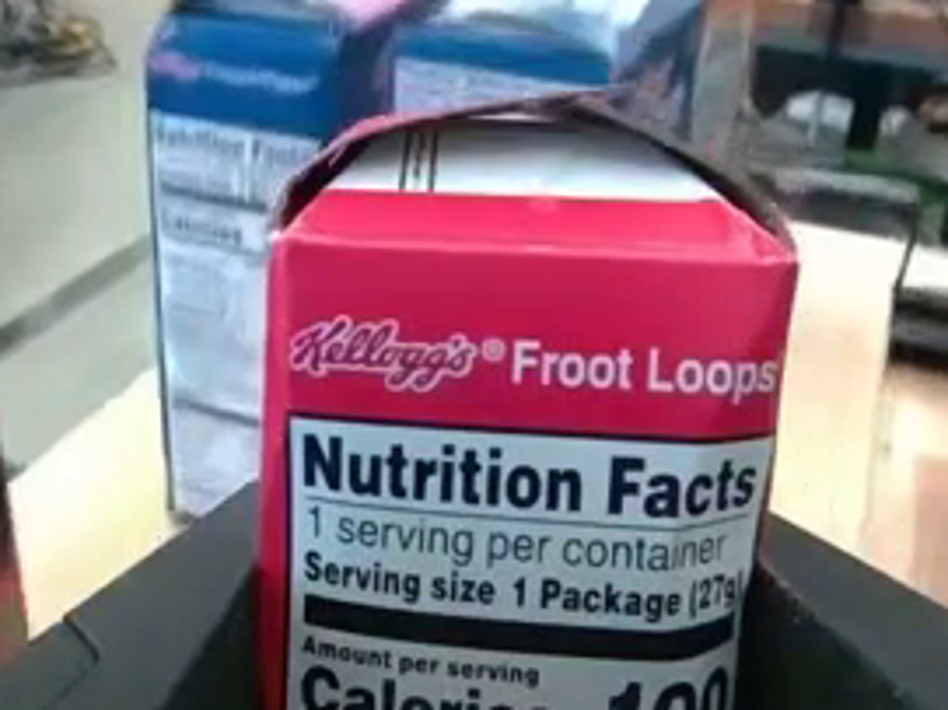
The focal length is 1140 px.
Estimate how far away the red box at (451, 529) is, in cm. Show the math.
Actual size ≈ 3.6 cm
Edge pixels: (264, 523), (757, 539)
Size in pixels = √((757 − 264)² + (539 − 523)²) = 493 px
Depth = focal length × actual size / size in pixels = 1140 × 3.6 / 493 = 8.3 cm
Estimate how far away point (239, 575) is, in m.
0.083
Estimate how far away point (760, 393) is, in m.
0.080
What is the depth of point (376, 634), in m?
0.083
